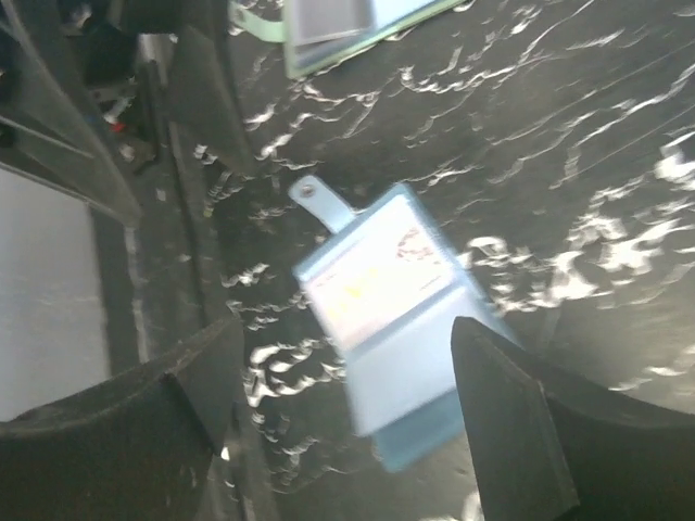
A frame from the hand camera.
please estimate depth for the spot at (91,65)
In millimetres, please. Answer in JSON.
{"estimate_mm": 255}
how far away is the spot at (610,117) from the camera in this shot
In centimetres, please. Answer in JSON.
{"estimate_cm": 27.2}
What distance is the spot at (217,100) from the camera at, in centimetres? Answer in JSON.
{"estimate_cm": 28.2}
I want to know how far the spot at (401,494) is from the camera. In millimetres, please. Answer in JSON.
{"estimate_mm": 291}
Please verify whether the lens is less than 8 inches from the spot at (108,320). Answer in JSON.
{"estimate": false}
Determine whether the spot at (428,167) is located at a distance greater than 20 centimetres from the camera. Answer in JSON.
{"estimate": true}
